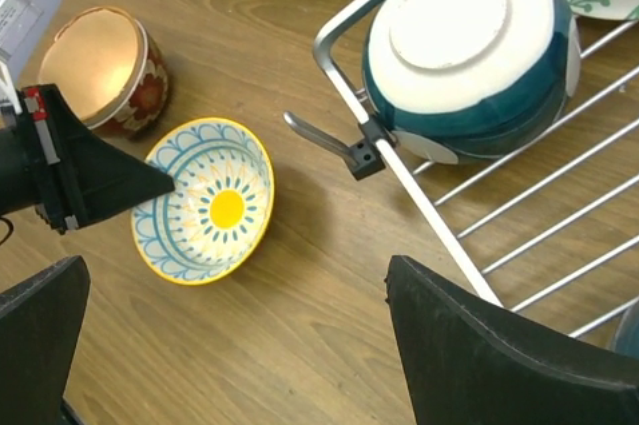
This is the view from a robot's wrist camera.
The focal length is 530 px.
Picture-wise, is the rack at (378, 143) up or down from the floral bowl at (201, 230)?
up

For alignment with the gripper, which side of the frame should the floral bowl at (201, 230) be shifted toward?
right

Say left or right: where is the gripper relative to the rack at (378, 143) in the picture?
left

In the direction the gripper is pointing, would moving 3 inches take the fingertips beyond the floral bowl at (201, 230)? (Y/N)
N.

